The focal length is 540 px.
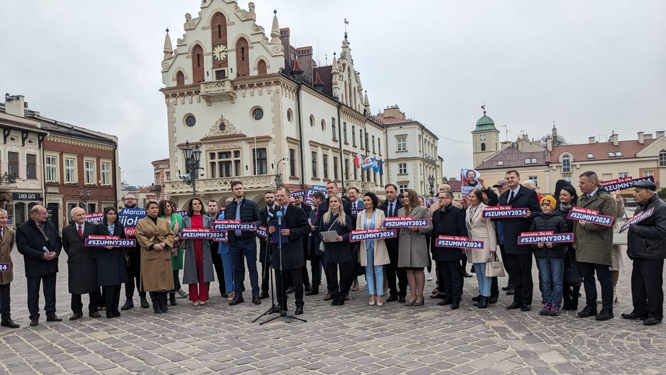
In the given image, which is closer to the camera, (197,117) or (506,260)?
(506,260)

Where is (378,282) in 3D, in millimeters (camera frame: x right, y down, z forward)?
(803, 1667, 9375)

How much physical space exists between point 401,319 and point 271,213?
9.84 ft

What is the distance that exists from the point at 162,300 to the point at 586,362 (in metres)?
6.77

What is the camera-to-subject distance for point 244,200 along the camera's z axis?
33.2 feet

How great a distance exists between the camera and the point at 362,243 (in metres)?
9.56

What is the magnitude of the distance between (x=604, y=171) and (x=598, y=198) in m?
66.8

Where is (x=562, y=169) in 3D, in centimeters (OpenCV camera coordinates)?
(2956, -225, 6888)

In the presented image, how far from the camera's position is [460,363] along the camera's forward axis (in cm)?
581

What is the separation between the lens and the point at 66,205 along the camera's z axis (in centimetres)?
3853

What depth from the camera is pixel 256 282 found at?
9906mm

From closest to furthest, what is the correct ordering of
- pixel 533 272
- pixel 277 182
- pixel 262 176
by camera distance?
1. pixel 533 272
2. pixel 277 182
3. pixel 262 176

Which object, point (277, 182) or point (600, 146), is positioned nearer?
point (277, 182)

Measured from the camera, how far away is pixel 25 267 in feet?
28.9

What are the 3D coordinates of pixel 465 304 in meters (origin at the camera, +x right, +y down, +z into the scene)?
(2.29, 2.01, 9.21)

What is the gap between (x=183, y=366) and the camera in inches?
239

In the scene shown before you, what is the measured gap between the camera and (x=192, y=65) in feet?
118

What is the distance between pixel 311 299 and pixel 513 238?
3963 millimetres

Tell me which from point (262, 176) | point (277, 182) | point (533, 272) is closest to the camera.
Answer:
point (533, 272)

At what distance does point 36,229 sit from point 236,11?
29.3 m

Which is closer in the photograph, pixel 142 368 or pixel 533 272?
pixel 142 368

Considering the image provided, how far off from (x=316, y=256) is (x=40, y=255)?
515cm

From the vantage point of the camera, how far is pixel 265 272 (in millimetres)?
11016
